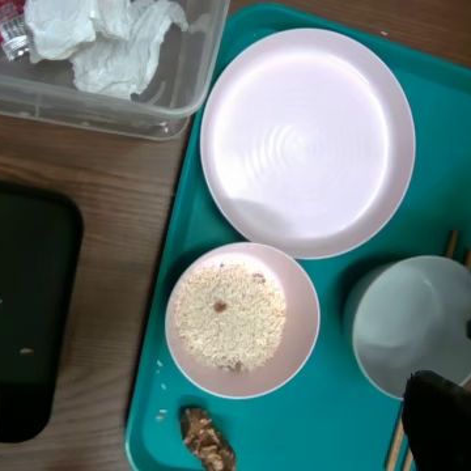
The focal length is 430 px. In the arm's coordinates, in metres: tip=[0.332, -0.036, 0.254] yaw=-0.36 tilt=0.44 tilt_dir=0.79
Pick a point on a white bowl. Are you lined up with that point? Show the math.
White bowl: pixel (234, 385)
Where the gripper would land: (141, 259)
Offset right in the picture ≈ 0.071 m
Offset up in the picture ≈ -0.098 m
Picture right, in the arm's axes = (cos(yaw), sin(yaw)) = (cos(-0.36), sin(-0.36)) = (0.936, -0.352)
Picture up, in the arm's axes = (-sin(yaw), cos(yaw)) = (0.352, 0.936)
Move = offset right * picture right + offset up * picture up = 0.071 * (0.936, -0.352) + (-0.098) * (0.352, 0.936) = (0.032, -0.117) m
New position = tip + move = (0.332, -0.036) + (0.032, -0.117) = (0.364, -0.153) m
Distance to move = sqrt(0.032^2 + (-0.117)^2) = 0.121 m
Lined up (within 0.02 m)? 0.121 >= 0.02, so no
